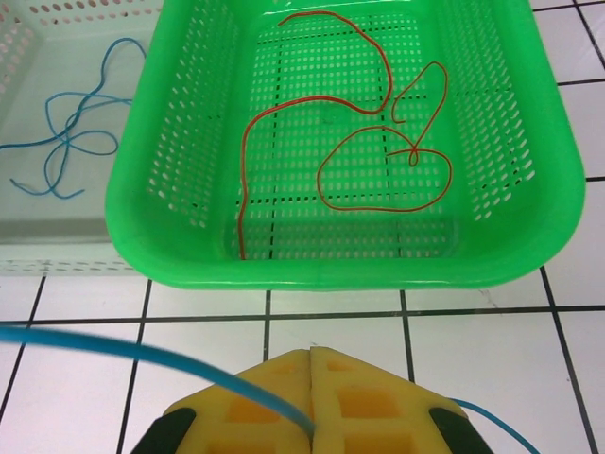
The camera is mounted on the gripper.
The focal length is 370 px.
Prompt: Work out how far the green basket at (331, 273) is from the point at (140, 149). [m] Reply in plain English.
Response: The green basket at (331, 273) and the point at (140, 149) sit about 0.151 metres from each other.

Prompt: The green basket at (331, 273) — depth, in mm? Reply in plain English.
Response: The camera sees the green basket at (331, 273) at a depth of 184 millimetres.

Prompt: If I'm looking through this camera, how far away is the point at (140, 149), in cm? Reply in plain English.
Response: From the lens, the point at (140, 149) is about 24.1 centimetres away.

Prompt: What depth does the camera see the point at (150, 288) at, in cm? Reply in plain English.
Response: In this image, the depth of the point at (150, 288) is roughly 30.1 centimetres.

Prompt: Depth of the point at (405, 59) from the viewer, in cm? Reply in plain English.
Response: The distance from the camera to the point at (405, 59) is 36.1 centimetres.

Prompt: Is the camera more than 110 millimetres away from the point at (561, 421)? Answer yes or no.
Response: yes

